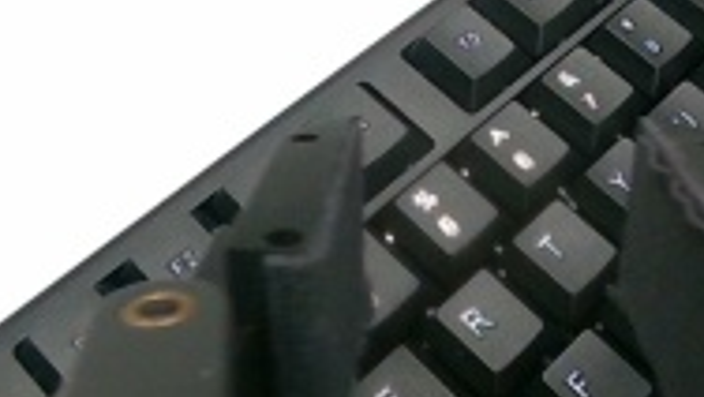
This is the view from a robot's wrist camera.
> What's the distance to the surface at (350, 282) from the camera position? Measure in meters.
That's 0.09 meters.
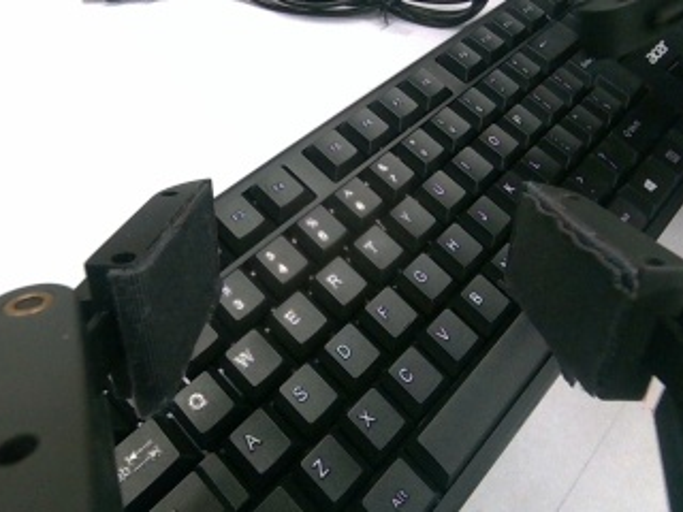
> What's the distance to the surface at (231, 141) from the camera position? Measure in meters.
That's 0.20 meters.
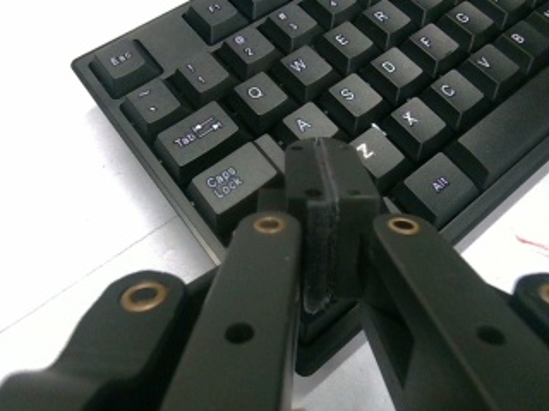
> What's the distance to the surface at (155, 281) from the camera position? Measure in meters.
That's 0.06 meters.
